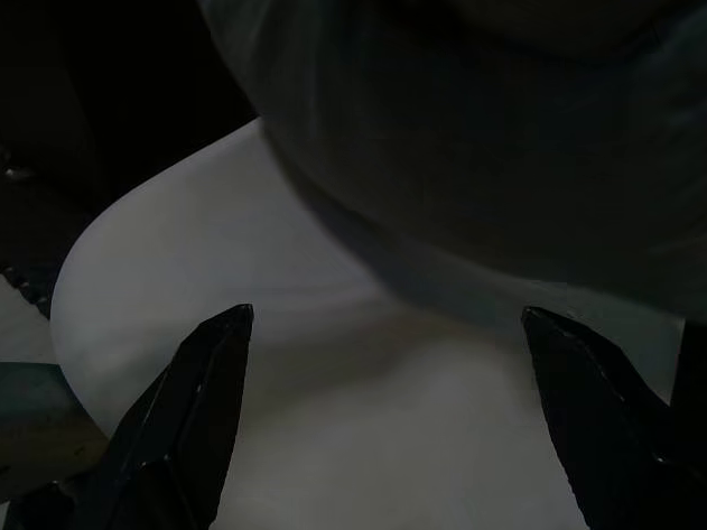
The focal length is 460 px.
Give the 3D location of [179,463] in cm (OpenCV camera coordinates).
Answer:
(-2.6, 3.0, 6.9)

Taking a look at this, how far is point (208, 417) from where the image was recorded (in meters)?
0.080

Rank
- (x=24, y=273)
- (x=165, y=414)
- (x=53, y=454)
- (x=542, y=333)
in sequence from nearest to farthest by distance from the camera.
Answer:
(x=165, y=414) → (x=542, y=333) → (x=53, y=454) → (x=24, y=273)

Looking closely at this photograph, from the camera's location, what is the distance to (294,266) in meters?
0.372

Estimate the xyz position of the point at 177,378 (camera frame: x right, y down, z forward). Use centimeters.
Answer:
(-3.1, 2.0, 8.0)

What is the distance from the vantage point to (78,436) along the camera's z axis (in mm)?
311

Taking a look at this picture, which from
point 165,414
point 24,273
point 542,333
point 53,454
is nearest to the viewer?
point 165,414

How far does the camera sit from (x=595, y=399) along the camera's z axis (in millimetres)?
82

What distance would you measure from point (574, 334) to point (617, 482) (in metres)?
0.027

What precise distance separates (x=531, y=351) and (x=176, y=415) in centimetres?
8.1

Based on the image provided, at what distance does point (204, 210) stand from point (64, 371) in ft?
0.545

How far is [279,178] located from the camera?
0.433 m

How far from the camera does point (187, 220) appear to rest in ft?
1.294

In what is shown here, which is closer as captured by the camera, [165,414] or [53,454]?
[165,414]

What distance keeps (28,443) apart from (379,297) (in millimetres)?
245

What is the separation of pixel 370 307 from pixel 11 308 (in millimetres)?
778

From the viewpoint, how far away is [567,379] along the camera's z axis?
0.092 meters

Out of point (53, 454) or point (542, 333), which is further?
point (53, 454)

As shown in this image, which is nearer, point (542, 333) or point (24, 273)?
point (542, 333)

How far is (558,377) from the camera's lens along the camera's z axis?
9.6 centimetres

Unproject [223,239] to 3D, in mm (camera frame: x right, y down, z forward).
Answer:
(-111, -22, 386)

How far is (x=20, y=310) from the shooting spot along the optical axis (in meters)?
0.805

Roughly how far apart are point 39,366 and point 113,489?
0.325m
